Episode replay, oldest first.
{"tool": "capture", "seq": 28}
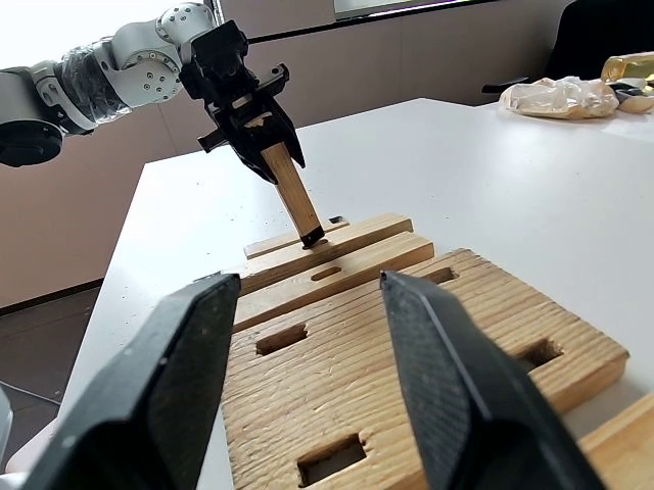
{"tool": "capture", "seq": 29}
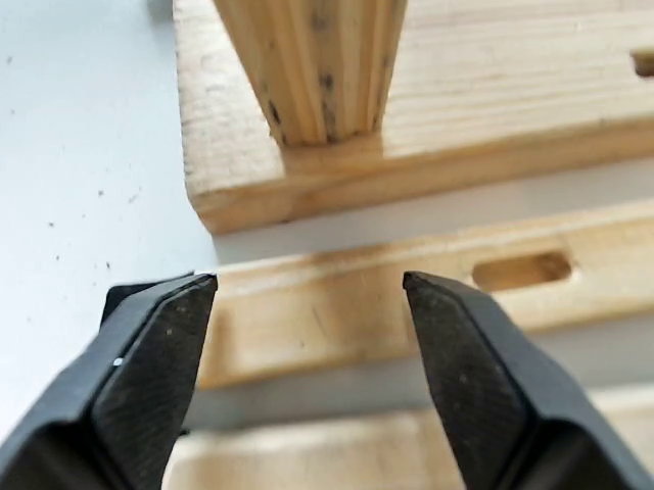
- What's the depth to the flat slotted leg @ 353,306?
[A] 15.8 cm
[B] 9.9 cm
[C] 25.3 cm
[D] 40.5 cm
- B
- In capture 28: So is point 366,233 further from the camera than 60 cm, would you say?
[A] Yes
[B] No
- B
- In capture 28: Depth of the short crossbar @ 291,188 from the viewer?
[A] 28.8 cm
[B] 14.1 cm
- A
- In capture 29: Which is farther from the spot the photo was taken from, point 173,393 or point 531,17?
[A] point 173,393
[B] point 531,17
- B
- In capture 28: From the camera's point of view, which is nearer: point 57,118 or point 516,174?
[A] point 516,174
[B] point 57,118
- B
